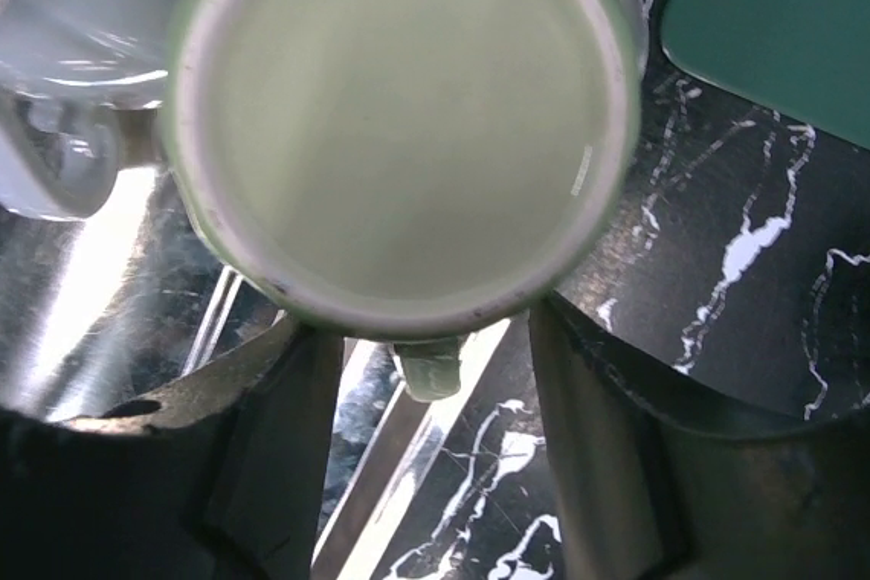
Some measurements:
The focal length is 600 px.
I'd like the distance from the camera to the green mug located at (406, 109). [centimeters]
9.4 centimeters
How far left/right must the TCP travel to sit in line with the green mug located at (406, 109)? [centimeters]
0.4 centimeters left
